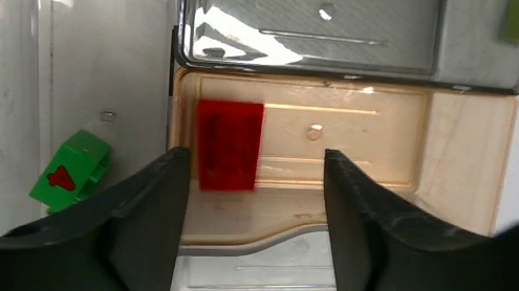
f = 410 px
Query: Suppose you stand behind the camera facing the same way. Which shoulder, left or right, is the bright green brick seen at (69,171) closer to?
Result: left
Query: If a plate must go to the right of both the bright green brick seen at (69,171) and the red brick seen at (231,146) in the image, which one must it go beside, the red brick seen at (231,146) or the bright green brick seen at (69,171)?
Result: the red brick
